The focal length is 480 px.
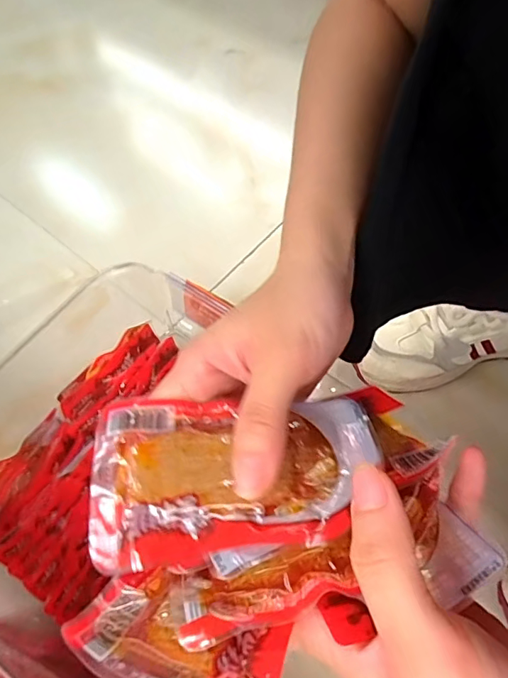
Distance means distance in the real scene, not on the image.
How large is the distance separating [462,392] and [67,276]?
46.4 centimetres

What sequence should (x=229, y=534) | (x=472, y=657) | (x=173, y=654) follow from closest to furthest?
(x=472, y=657), (x=173, y=654), (x=229, y=534)

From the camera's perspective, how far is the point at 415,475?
0.636 ft

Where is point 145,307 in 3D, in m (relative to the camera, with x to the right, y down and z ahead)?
(-0.126, -0.037, 0.560)

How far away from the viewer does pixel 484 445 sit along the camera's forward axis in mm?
480

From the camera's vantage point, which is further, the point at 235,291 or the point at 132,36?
the point at 132,36

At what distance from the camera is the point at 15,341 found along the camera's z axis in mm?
532

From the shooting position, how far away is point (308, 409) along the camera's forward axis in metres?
0.217

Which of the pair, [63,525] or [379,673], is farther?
[63,525]

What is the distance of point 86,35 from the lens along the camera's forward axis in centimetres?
81.4

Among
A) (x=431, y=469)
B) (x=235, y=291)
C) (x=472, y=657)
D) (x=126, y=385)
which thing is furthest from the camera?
(x=235, y=291)

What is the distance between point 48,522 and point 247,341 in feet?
0.910

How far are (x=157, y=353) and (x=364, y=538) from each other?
13.19 inches

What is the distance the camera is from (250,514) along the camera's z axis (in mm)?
178

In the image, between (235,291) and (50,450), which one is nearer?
(50,450)

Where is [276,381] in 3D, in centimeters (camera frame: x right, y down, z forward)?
(0.9, 1.7, 18.5)

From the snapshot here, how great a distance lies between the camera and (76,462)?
1.323 feet

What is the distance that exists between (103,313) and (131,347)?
10.7cm

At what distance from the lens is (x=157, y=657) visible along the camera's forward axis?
14.5 centimetres

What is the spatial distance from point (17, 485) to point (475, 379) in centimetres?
45.2

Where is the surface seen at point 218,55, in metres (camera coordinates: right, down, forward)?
(-0.056, -0.443, 0.761)

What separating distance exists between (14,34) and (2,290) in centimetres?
49.1

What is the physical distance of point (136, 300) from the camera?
552mm
